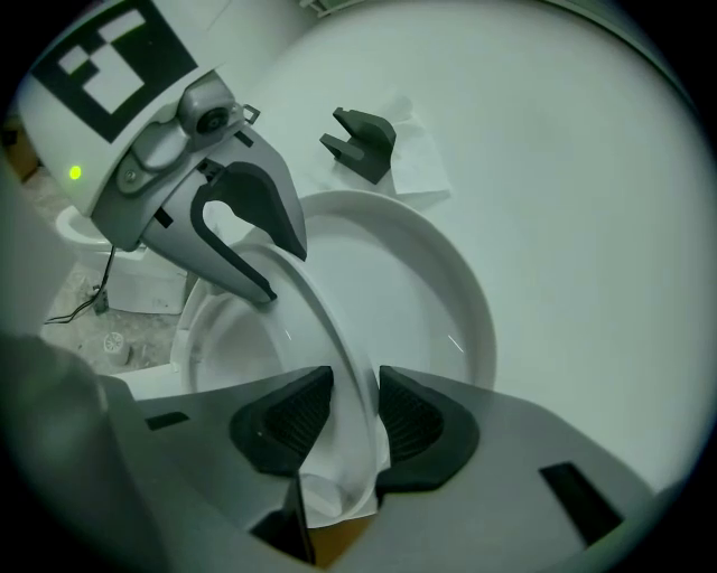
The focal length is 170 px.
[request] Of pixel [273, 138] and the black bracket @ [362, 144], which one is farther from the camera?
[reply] Pixel [273, 138]
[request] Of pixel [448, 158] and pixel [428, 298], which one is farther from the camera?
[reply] Pixel [448, 158]
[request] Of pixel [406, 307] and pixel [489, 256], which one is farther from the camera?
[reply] Pixel [489, 256]
